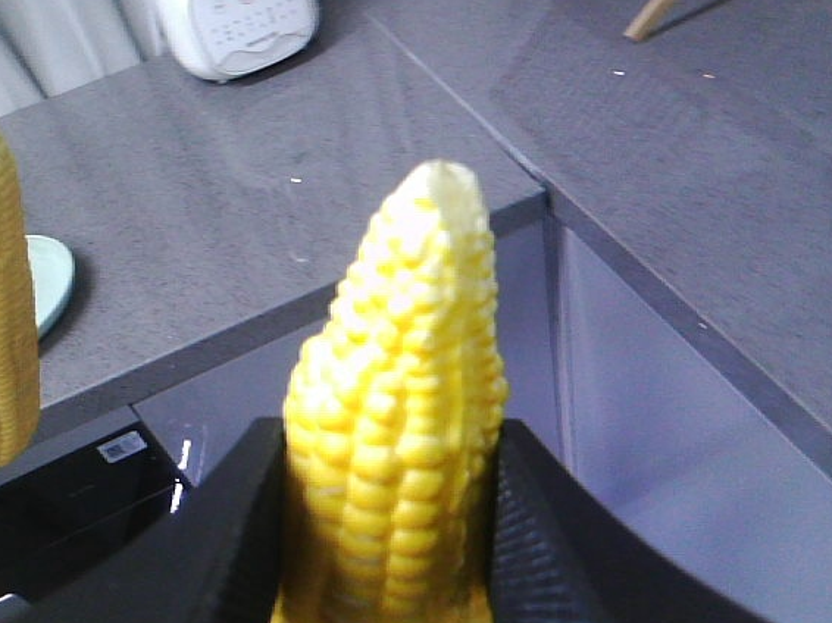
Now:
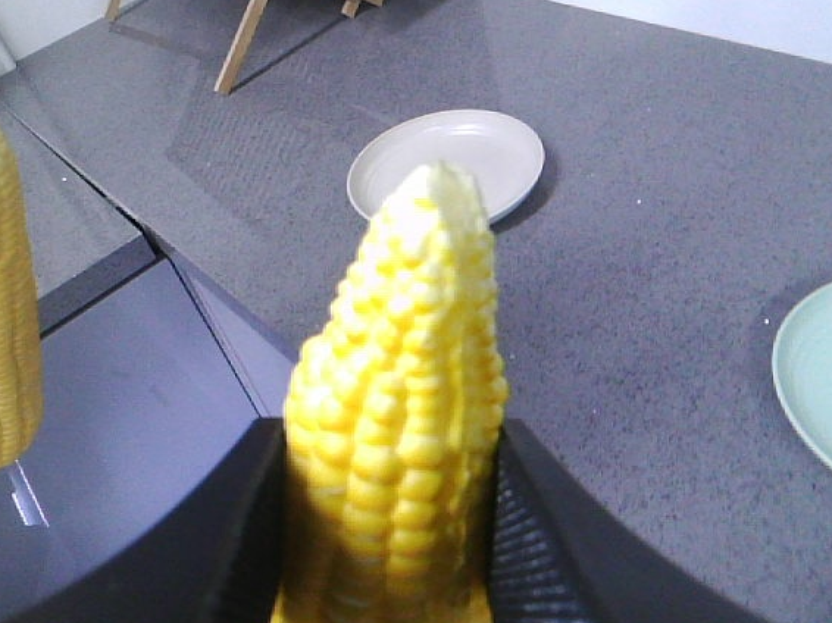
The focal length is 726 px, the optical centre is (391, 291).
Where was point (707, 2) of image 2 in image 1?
out of view
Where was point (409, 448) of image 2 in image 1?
moved
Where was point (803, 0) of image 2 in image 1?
out of view
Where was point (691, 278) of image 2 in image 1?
out of view
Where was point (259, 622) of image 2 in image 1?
on the gripper
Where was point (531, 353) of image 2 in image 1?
[753, 232]
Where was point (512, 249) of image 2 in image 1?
[716, 147]
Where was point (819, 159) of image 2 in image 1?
out of view
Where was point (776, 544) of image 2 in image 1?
out of view
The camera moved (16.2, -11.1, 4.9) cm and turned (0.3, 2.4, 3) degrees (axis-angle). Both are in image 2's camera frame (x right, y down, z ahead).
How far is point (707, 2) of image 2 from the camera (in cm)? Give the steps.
In image 1: out of view, so can't triangulate
Estimated depth ≈ 83.0 cm
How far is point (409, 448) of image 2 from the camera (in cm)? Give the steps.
In image 1: it moved, so can't triangulate
Estimated depth ≈ 9.9 cm
